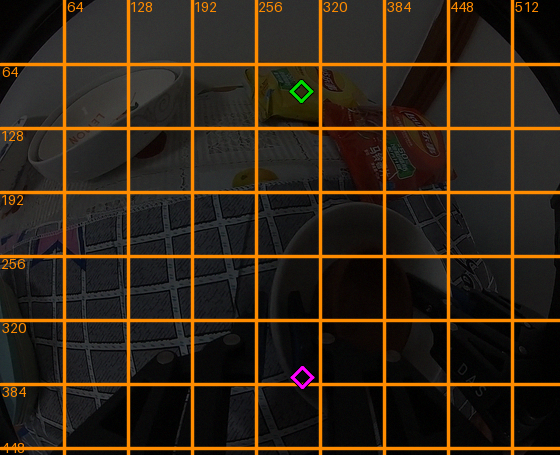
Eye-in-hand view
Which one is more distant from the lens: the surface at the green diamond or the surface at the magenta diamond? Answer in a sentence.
As for the surface at the green diamond and the surface at the magenta diamond, the farther away is the surface at the green diamond.
